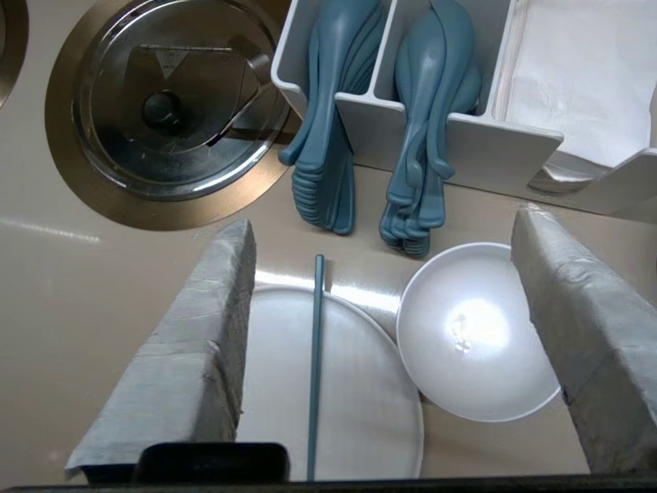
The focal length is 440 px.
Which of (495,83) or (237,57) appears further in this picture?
(237,57)

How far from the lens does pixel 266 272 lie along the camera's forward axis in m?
0.409

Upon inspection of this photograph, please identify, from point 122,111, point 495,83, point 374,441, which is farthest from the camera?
point 122,111

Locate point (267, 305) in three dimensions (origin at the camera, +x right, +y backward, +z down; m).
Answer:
(-0.053, -0.401, 0.053)

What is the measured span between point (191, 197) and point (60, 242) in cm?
13.0

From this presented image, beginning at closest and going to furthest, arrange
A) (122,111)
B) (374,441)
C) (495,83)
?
(495,83) → (374,441) → (122,111)

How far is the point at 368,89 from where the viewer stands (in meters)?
0.292

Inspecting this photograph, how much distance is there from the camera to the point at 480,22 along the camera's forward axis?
0.307 m

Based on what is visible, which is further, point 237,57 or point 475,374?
point 237,57

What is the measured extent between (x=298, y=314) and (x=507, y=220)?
20.9cm

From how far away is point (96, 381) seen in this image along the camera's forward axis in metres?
0.403

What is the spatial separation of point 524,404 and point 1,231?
0.487 metres

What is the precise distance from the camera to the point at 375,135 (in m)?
0.337

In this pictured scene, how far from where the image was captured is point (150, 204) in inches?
17.02

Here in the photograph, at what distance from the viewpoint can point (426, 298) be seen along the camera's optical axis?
32.6cm

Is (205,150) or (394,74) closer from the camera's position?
(394,74)

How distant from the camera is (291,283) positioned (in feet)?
1.327

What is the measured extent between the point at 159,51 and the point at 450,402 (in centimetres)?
44.1

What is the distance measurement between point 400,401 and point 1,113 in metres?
0.492

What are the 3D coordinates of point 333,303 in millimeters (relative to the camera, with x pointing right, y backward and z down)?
(6, -395, 51)

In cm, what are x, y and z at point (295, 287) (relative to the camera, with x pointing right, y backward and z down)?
(-2.8, -39.5, 3.7)

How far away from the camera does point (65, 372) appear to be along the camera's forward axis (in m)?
0.410

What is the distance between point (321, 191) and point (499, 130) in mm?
135
